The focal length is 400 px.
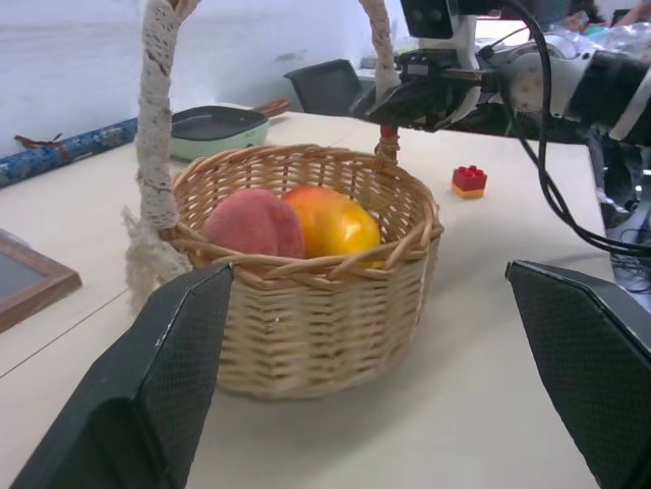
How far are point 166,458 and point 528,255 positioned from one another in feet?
1.290

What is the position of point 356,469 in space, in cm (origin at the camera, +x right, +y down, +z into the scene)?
(1.7, 11.8, 21.1)

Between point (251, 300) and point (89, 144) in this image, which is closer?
point (251, 300)

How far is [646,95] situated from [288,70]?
3.032ft

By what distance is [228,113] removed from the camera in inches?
28.69

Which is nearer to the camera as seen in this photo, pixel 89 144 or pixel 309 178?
pixel 309 178

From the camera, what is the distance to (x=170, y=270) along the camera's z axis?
179mm

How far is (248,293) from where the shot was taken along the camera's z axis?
0.186m

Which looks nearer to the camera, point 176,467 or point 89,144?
point 176,467

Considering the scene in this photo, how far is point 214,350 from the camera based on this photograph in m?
0.083

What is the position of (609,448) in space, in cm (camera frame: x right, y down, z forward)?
(4.8, 3.4, 6.6)

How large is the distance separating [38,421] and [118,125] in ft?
1.943

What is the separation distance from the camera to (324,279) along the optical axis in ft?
0.602

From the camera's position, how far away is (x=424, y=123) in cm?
29.4

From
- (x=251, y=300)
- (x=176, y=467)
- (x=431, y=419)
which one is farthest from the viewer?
(x=431, y=419)

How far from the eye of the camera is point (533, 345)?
91 mm

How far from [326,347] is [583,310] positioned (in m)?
0.149

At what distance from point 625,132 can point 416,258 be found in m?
0.236

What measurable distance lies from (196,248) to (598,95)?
1.050 ft

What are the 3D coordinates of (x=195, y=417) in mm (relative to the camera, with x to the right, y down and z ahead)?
(-23, 31, 72)

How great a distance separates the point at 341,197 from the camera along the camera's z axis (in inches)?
11.34

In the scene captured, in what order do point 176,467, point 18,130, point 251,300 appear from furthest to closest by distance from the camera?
1. point 18,130
2. point 251,300
3. point 176,467

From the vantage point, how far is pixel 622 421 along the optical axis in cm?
6.3
